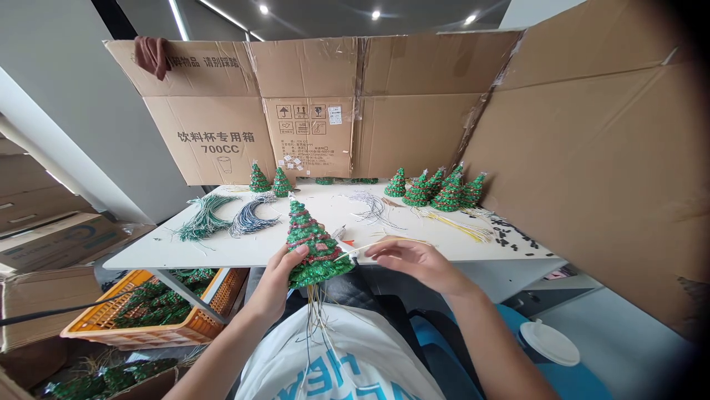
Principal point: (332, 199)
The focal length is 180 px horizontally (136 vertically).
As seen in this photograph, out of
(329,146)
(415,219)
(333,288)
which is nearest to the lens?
(333,288)

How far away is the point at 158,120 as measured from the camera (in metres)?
0.729

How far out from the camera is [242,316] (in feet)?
0.709

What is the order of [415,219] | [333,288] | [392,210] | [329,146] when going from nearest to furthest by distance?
[333,288], [415,219], [392,210], [329,146]

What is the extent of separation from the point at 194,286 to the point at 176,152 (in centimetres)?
97.8

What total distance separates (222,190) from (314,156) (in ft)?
1.580

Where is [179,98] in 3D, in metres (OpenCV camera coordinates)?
(-0.595, -0.522, 0.683)

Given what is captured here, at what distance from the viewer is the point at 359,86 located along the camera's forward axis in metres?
0.647

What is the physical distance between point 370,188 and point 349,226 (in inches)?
15.96

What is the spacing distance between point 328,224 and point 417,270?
36.9cm

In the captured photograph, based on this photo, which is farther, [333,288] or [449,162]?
[449,162]

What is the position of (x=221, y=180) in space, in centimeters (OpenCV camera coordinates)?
(-57.8, -13.4, 90.9)

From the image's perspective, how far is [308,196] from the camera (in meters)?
0.819

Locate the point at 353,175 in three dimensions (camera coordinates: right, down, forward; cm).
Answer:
(10.6, -16.6, 90.5)

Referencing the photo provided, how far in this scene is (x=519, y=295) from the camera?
0.675m

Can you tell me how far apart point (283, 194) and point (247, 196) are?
0.537ft

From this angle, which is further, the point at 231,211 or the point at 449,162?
the point at 449,162

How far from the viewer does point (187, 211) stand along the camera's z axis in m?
0.654

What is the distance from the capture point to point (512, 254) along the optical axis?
50.1cm

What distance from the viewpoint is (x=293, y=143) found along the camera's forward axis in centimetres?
80.3

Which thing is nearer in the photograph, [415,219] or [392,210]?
[415,219]

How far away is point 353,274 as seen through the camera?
1.918 ft

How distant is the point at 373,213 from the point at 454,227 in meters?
0.277
